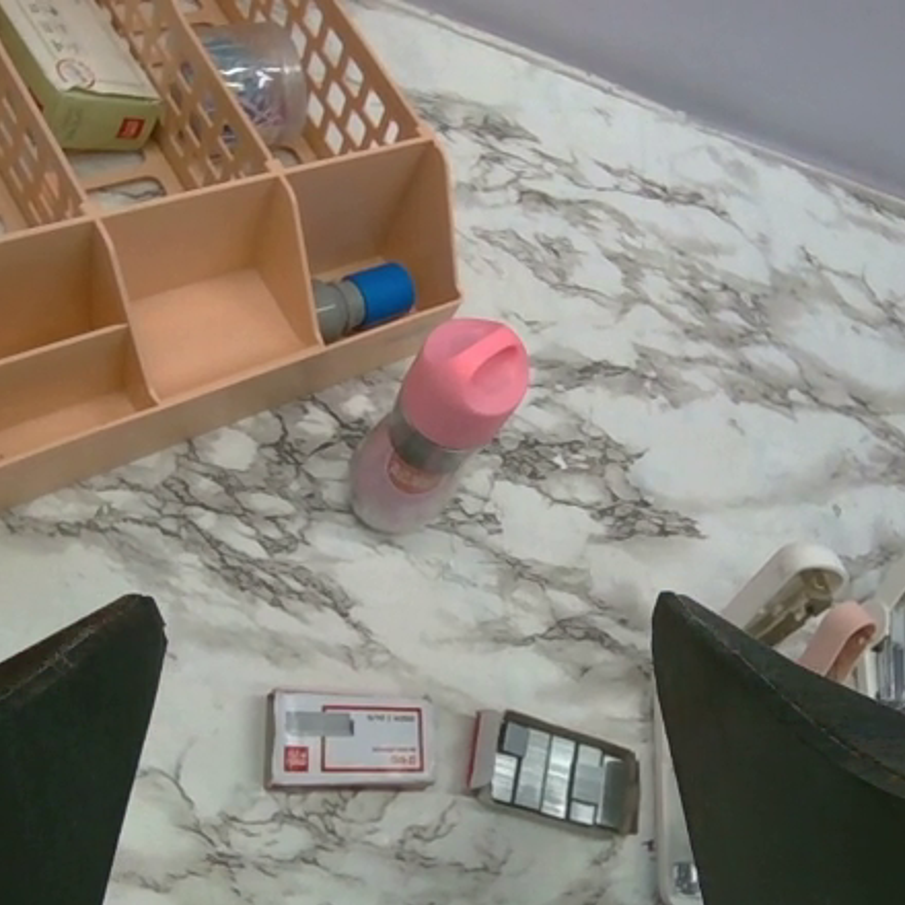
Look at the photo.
Question: i need the depth for the pink-capped bottle
In mm, please. Tell me briefly.
Answer: The camera is separated from the pink-capped bottle by 314mm.

Question: teleop here, will the pink-capped bottle fit between the pads at 20mm open?
Answer: nope

